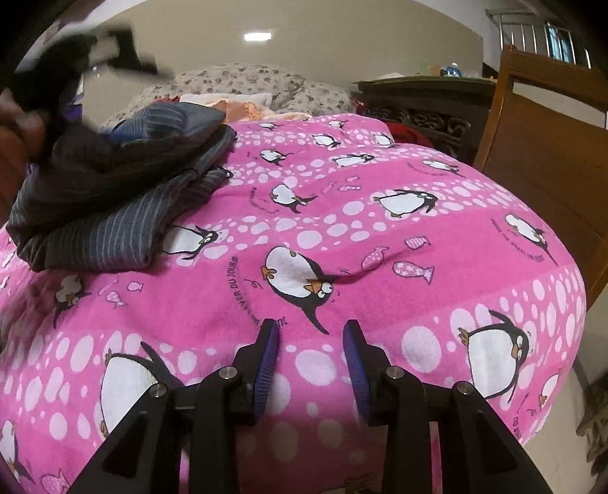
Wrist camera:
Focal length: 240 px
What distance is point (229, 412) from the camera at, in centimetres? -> 5.7
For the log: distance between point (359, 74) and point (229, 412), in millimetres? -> 1552
